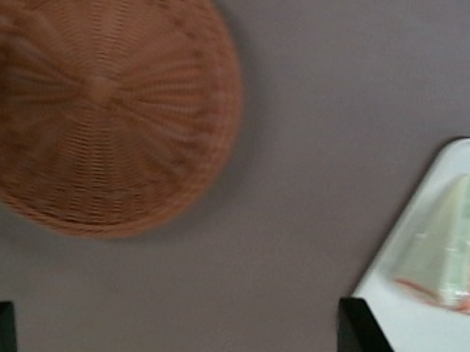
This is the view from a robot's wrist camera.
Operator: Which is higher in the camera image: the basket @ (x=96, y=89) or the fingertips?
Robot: The basket @ (x=96, y=89).
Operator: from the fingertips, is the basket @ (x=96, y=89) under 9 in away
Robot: No.
